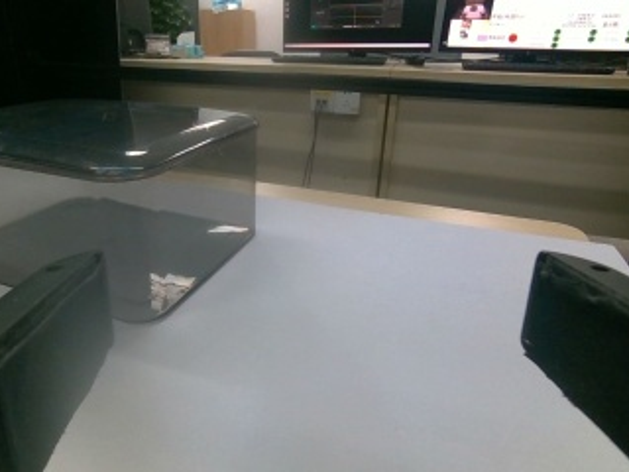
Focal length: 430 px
What's the distance to the point at x=59, y=242 from the camera position (centimeters)?

24.6 cm

Checking: how far is the point at x=354, y=117 from my camera right now (centimeters)?

149.9 cm

Depth of the point at x=517, y=93 from the viewer (centimeters)?

107.3 cm

Which is the closer of the two, the point at x=211, y=36 or the point at x=46, y=235?

The point at x=46, y=235

